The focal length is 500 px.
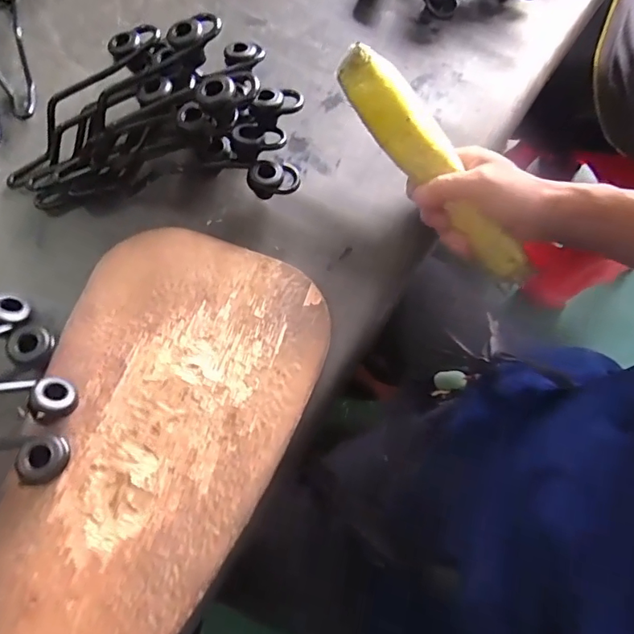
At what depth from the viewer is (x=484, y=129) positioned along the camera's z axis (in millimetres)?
512

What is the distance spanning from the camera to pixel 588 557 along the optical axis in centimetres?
28.3

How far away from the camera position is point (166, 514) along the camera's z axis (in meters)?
0.377

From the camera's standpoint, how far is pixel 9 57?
503 mm

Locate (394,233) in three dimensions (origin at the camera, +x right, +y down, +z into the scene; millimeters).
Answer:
(73, -80, 463)

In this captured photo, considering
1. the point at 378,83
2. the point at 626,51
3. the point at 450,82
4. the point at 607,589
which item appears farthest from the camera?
the point at 626,51

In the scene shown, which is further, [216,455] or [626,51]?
[626,51]

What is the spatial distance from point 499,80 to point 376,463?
44.8cm

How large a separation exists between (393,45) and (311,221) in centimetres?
24.6

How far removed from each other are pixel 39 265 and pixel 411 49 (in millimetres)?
449

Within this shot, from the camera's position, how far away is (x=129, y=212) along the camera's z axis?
1.538 feet

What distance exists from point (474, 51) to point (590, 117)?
15.11 inches

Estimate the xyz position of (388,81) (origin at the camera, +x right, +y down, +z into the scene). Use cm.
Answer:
(6.1, -20.1, 40.6)

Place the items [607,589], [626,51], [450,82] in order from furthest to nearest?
[626,51] > [450,82] > [607,589]

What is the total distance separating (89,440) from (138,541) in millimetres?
84

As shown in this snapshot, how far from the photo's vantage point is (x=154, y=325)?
41.9 centimetres

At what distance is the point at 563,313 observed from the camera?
3.839 ft

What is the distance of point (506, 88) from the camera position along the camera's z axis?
20.86 inches

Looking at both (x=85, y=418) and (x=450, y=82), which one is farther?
(x=450, y=82)

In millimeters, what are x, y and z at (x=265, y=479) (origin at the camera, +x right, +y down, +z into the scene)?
(-39, 121, 386)

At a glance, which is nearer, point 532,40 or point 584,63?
point 532,40

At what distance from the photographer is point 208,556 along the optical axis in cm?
36.9

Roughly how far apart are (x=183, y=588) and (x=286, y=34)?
54.6cm
